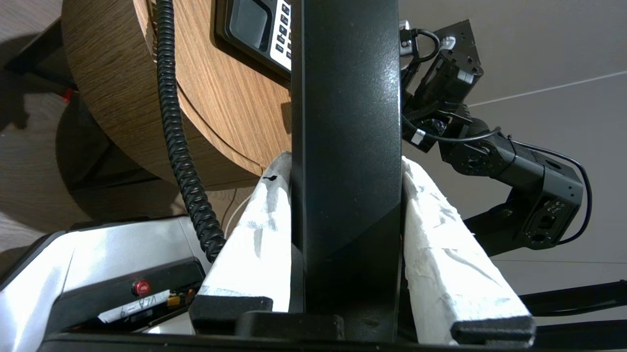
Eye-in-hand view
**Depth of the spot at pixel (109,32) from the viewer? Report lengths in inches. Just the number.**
13.2

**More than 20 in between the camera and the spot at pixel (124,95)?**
no

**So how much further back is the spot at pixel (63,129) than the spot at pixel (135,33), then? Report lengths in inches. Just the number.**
19.6

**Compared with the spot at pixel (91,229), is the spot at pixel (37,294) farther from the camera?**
no

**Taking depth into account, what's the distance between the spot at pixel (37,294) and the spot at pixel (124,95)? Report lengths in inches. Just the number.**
14.7

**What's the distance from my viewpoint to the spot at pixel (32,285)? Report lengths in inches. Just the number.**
19.4

